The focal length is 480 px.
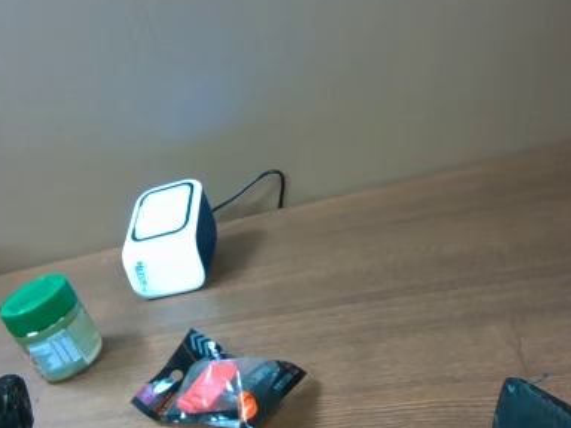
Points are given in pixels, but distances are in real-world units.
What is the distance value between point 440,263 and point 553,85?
27.5cm

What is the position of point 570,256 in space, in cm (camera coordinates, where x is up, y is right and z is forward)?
(-3.4, 22.9, 39.6)

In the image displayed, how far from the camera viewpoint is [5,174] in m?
0.676

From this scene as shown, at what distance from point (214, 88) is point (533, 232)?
0.384 m

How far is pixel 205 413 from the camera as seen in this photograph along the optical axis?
336 millimetres

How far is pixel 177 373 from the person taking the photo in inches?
14.96

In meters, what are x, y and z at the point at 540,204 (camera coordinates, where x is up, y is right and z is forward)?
(0.009, 0.247, 0.478)

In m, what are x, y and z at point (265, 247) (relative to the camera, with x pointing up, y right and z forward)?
(-0.039, -0.024, 0.566)

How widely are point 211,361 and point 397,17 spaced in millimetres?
413

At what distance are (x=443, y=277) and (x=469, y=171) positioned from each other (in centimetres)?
21.4

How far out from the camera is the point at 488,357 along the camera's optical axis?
1.077ft

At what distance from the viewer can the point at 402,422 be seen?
0.989 feet

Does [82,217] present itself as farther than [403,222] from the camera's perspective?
Yes

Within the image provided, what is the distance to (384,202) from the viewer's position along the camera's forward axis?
57.5 centimetres

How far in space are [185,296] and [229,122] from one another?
0.229m

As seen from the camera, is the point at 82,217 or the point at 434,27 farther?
the point at 82,217

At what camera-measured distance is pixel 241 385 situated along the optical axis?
32.0 cm

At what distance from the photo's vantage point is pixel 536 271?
1.289 ft

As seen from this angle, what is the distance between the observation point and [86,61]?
0.591m

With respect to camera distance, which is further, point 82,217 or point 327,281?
point 82,217

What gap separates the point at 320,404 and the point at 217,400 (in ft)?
0.234

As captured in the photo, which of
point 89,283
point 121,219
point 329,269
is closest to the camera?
point 329,269

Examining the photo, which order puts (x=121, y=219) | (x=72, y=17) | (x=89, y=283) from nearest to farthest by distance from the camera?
(x=72, y=17), (x=89, y=283), (x=121, y=219)
